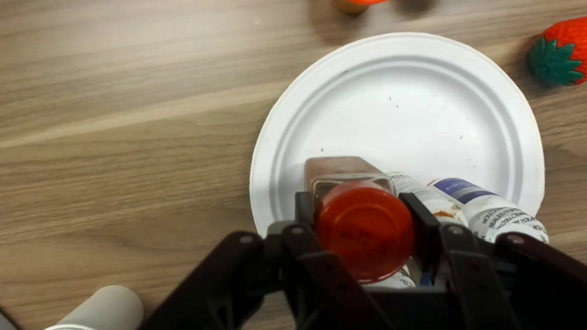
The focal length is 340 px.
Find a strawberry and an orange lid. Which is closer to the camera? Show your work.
Strawberry: pixel (557, 54), depth ≈ 22.1 cm
Orange lid: pixel (363, 226), depth ≈ 14.3 cm
Depths: 14.3 < 22.1
Closer to the camera: orange lid
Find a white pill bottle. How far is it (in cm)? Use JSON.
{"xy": [494, 216], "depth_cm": 19.4}
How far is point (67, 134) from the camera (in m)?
0.25
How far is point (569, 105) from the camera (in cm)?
26.2
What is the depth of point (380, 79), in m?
0.25
